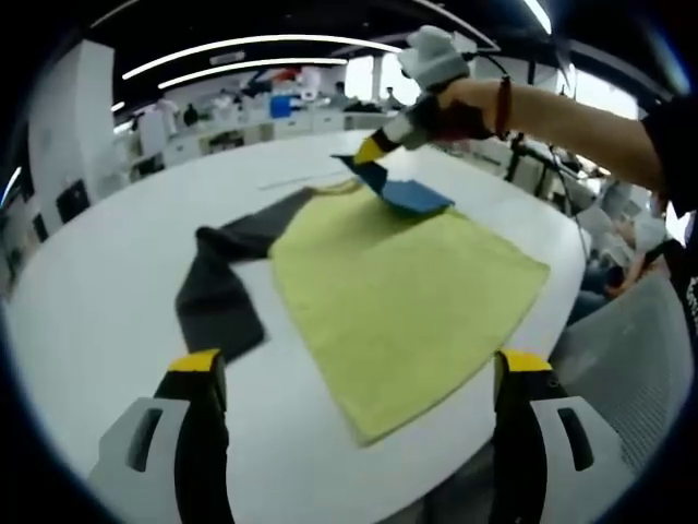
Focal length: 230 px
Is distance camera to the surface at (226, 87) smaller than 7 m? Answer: yes
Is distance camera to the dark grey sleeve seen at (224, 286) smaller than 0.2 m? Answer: no
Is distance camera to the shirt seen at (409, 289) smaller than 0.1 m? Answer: no
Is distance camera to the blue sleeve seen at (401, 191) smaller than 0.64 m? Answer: yes
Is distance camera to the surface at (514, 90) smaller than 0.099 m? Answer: no
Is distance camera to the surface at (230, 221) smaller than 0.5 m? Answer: yes
